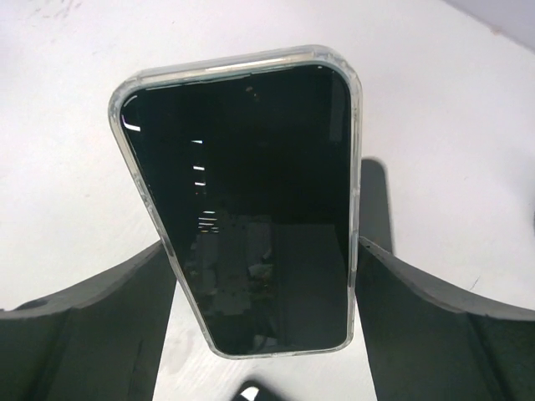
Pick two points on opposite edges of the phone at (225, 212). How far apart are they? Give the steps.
Real size ~ 7.6 cm
Edges: (155, 223), (357, 192)
Size in pixels = sqrt((357 - 155)**2 + (223 - 192)**2) = 204 px
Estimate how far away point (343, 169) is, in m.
0.112
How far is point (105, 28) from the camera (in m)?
0.371
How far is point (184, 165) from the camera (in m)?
0.108
